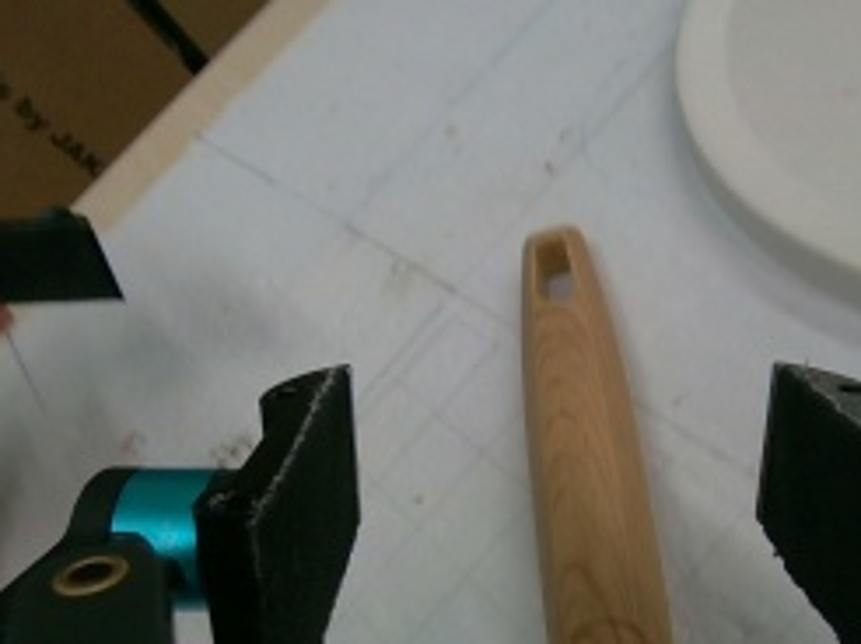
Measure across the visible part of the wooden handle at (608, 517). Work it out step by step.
Real size ~ 2.2 cm
Edges: (537, 526), (651, 512)
Size in pixels = sqrt((651 - 537)**2 + (526 - 512)**2) = 115 px
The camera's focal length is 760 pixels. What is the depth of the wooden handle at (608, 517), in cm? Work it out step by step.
Distance = focal length * real size / size in pixels = 760 * 2.2 / 115 = 14.5 cm
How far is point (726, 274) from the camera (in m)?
0.18
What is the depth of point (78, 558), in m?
0.07
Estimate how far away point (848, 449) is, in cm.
8.0
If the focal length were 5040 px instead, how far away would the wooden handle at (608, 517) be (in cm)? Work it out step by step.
Distance = focal length * real size / size in pixels = 5040 * 2.2 / 115 = 96.4 cm
